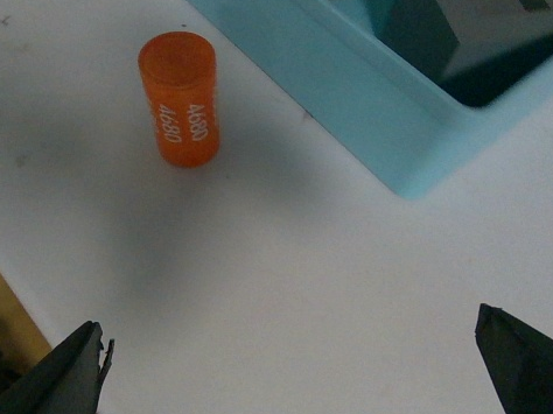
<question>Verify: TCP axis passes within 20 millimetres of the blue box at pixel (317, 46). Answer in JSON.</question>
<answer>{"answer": false}</answer>
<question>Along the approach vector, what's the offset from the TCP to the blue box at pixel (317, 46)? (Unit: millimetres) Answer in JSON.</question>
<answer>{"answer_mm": 227}</answer>
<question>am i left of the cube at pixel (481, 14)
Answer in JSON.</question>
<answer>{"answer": true}</answer>
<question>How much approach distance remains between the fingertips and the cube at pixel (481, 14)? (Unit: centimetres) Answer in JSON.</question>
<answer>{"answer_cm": 24.0}</answer>
